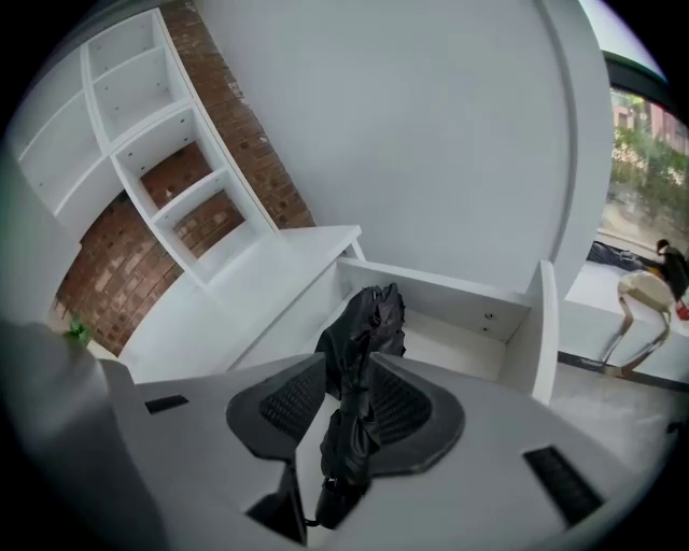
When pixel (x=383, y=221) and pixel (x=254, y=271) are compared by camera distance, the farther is pixel (x=383, y=221).
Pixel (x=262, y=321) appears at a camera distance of 19.7 centimetres.
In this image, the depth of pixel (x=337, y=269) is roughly 30.4 centimetres.
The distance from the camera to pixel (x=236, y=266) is 44.2 centimetres.
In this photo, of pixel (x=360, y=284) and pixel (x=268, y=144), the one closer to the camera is pixel (x=360, y=284).
